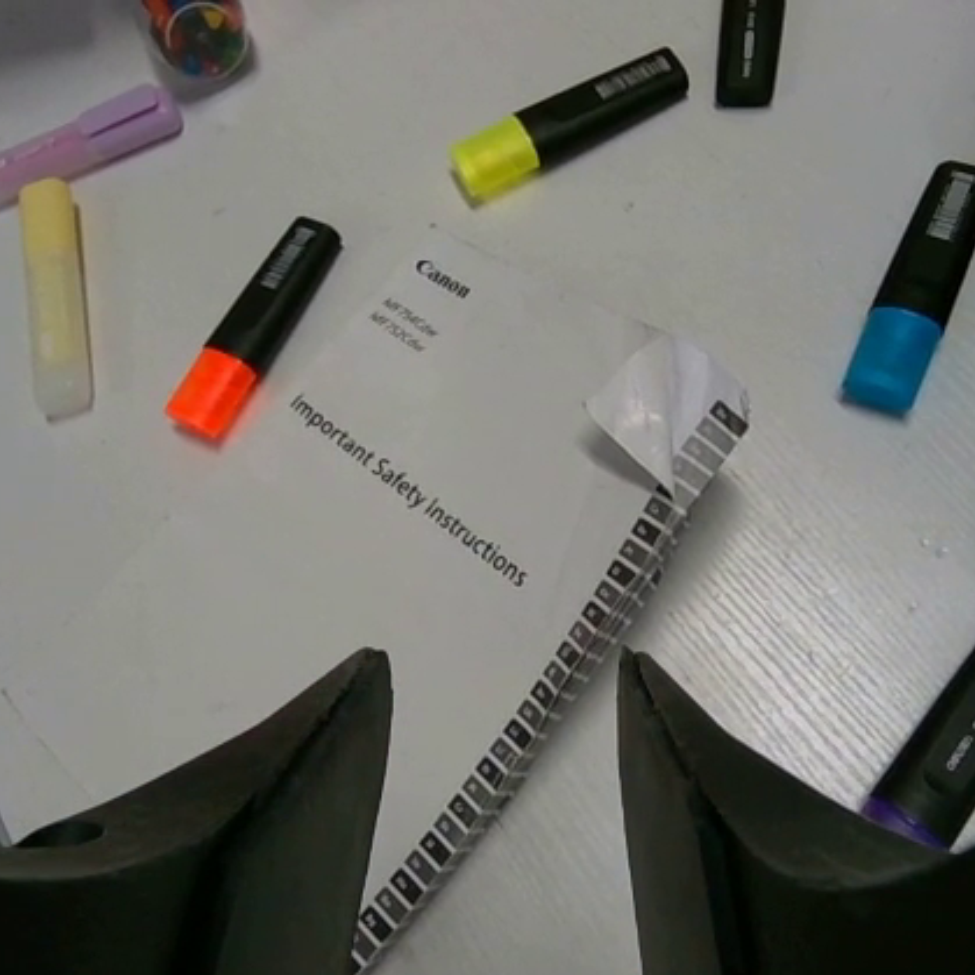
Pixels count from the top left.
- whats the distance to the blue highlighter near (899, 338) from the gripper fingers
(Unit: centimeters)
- 24.3 cm
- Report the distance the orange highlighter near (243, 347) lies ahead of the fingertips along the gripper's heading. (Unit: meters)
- 0.225 m
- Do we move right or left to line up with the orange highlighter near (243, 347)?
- Left
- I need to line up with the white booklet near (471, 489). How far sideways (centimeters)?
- 2.0 cm left
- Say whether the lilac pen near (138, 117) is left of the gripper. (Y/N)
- Y
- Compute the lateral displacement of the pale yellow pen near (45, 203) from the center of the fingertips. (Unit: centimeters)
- 22.3 cm left
